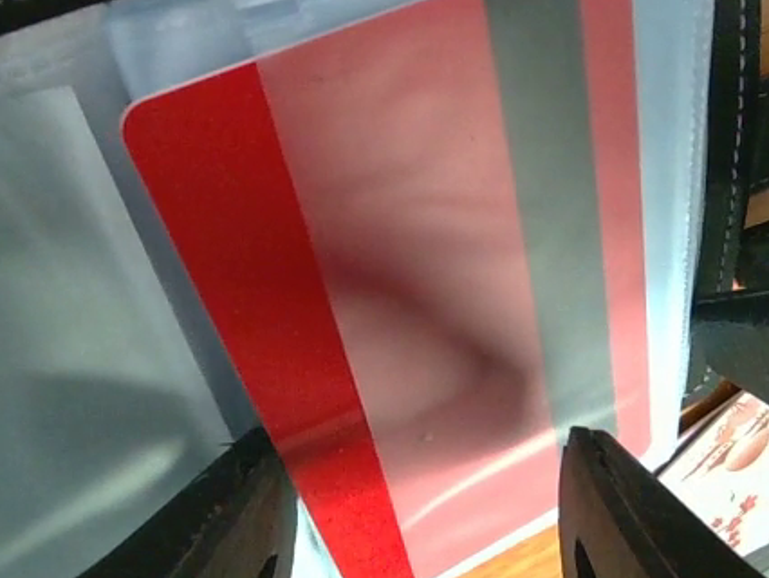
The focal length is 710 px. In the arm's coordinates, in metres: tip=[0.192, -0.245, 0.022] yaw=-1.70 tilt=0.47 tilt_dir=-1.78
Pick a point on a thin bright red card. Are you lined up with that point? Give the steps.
Thin bright red card: at (399, 199)
Where the gripper would land: (425, 462)
Gap right in the image ≈ -0.002 m
Gap up in the image ≈ 0.040 m
Image right, in the arm's axes = (cos(yaw), sin(yaw)) = (cos(-1.70), sin(-1.70)) = (-0.129, -0.992)
Image up, in the arm's axes = (-sin(yaw), cos(yaw)) = (0.992, -0.129)
Move = gap right × image right + gap up × image up = -0.002 × (-0.129, -0.992) + 0.040 × (0.992, -0.129) = (0.040, -0.003) m
New position = tip + move = (0.192, -0.245) + (0.040, -0.003) = (0.232, -0.248) m
Distance to move = √(0.040² + (-0.003)²) = 0.040 m
Lined up (within 0.02 m)? 0.040 ≥ 0.02, so no
